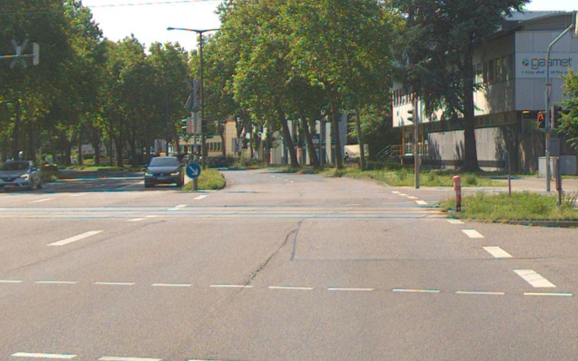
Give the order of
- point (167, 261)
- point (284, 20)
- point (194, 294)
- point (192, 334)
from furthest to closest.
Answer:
point (284, 20)
point (167, 261)
point (194, 294)
point (192, 334)

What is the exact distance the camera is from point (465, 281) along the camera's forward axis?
12.2 m

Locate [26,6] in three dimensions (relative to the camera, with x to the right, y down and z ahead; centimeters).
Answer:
(-1467, -935, 6222)

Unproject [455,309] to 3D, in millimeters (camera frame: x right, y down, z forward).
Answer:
(1556, 1156, 9966)

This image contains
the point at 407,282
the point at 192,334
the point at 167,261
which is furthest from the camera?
the point at 167,261

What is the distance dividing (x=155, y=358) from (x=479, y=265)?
6.69 m

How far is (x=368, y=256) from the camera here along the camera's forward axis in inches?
597

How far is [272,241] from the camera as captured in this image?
1739cm

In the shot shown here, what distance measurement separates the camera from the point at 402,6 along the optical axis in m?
66.2

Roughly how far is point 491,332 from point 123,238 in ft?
36.5

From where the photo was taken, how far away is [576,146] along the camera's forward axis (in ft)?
180

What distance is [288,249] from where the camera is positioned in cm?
1627

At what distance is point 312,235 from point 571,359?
11023mm

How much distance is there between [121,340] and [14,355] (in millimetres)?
924

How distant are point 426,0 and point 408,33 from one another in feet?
28.1

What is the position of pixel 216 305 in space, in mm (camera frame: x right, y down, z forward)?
(-698, 1163, 10675)

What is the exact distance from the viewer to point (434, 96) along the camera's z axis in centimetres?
6549

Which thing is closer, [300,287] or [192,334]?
[192,334]

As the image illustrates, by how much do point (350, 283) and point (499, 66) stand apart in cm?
5833

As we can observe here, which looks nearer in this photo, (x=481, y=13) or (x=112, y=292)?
(x=112, y=292)

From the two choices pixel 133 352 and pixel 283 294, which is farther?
pixel 283 294

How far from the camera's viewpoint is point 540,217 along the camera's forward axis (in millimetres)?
19828

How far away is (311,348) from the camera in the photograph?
819cm
